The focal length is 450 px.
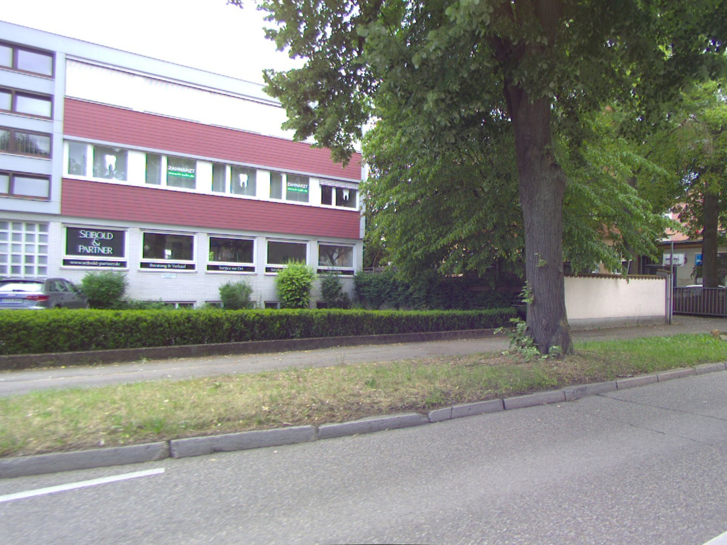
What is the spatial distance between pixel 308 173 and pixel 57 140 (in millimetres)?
10251

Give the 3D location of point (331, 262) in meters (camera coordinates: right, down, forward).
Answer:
(-1.60, -0.47, 22.49)

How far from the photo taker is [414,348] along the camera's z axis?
887cm

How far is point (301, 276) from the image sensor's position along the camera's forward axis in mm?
21190

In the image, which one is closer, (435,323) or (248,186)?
(435,323)

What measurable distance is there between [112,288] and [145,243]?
5009 millimetres

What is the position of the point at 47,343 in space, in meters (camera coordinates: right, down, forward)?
(-5.23, 1.13, 7.65)

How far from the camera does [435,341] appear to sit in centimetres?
964

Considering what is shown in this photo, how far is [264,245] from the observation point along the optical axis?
2181 cm

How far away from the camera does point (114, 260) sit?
18.8 m

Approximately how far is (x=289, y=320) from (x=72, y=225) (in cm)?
1324

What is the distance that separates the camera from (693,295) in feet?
66.5

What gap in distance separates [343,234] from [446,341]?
48.2ft

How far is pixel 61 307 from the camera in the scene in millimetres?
7947

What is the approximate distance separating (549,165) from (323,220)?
53.4 ft

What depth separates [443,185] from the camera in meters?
18.1

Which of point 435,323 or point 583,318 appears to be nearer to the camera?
point 435,323

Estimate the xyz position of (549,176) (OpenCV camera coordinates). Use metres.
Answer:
(3.20, -1.58, 7.57)

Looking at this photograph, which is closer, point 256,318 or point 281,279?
point 256,318

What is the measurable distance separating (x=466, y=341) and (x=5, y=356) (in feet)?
27.4

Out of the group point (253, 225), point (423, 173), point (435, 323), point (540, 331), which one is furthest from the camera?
point (253, 225)

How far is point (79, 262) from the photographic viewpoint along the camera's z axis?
59.9 feet

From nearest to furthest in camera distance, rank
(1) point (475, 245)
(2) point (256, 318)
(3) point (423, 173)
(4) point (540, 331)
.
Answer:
1. (4) point (540, 331)
2. (2) point (256, 318)
3. (1) point (475, 245)
4. (3) point (423, 173)
